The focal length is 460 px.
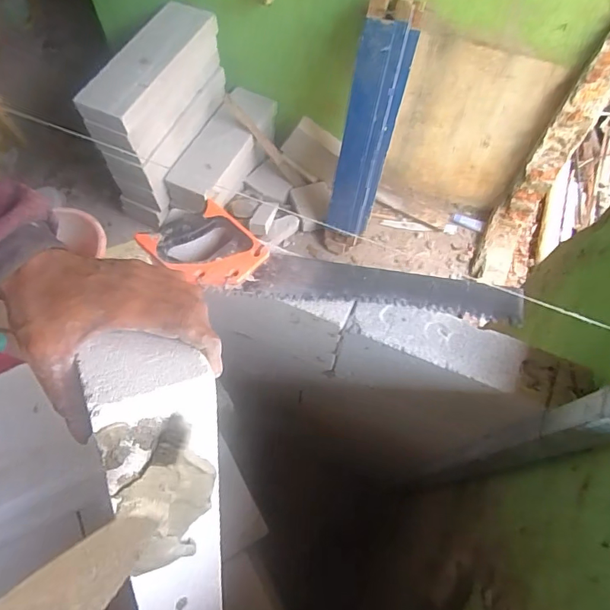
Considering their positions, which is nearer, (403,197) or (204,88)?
(204,88)

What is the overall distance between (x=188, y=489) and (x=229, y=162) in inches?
71.82

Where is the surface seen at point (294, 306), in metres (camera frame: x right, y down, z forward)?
(-0.015, 0.001, 0.588)

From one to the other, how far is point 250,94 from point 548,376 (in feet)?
6.452

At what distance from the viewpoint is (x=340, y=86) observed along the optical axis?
1960 millimetres

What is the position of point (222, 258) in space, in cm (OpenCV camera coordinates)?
(-10.7, -6.1, 58.6)

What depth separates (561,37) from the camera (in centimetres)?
148.9

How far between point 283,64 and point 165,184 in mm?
729

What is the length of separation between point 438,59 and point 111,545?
1.879 m

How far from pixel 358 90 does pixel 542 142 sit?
27.99 inches

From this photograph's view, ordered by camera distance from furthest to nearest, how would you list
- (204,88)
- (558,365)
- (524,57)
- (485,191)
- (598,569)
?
(485,191), (204,88), (524,57), (558,365), (598,569)

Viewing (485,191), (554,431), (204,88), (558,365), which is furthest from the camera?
(485,191)

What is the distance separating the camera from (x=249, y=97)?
2.109m

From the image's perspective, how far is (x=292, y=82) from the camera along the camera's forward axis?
2.028 metres

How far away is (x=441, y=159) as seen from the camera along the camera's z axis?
210.1 cm

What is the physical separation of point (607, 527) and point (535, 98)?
163.9cm

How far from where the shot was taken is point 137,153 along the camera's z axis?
1703 millimetres

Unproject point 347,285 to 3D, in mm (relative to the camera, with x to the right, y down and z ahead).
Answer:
(55, -26, 596)

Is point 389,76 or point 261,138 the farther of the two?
point 261,138

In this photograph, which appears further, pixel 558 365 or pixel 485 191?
pixel 485 191

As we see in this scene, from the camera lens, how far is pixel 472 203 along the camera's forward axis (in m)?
2.257

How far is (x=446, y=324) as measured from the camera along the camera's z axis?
58.2 cm

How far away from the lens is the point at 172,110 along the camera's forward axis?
1718mm
